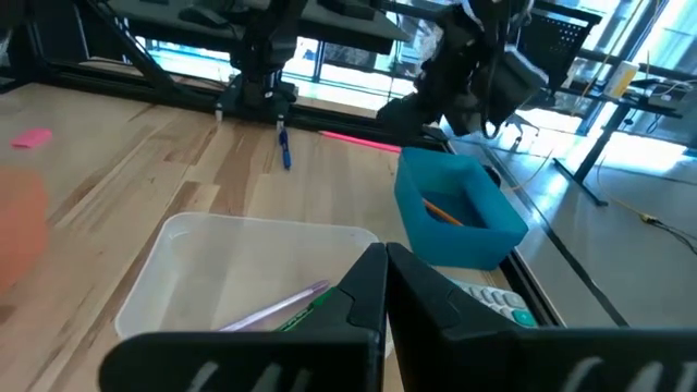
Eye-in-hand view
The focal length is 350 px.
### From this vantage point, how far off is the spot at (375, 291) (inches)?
2.8 in

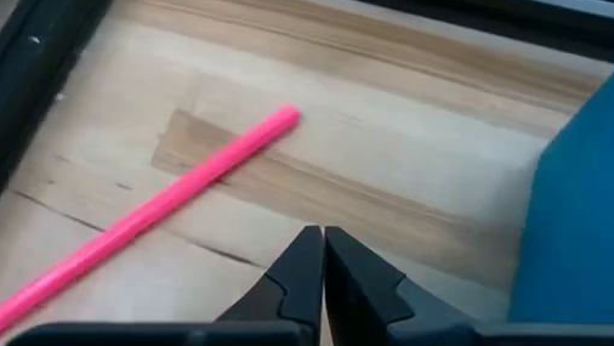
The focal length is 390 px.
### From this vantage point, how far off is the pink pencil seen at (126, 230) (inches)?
5.4 in

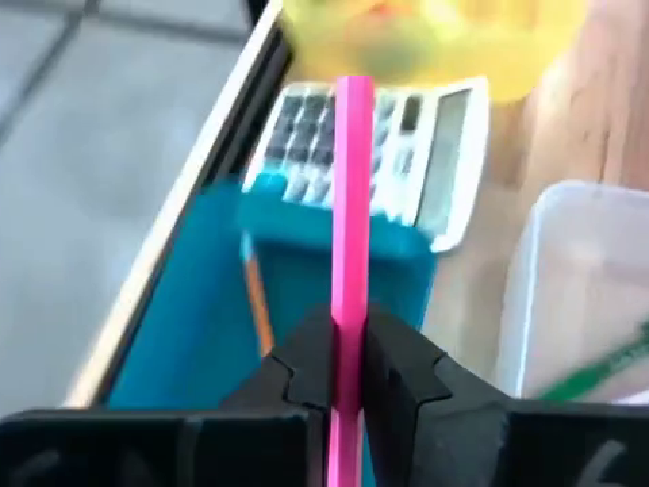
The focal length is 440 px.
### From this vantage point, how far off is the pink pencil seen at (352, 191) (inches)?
3.5 in

